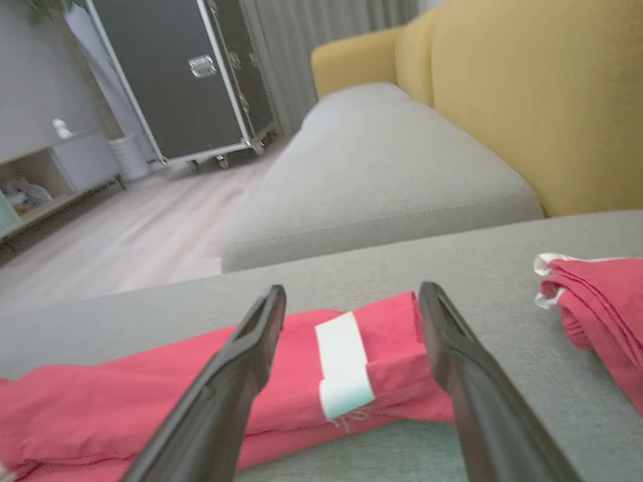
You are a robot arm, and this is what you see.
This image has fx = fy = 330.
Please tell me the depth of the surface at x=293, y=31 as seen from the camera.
3.17 m
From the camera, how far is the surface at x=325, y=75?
2.53 m
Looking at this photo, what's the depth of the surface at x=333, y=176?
0.65 m
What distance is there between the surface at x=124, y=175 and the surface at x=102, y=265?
1.83 m
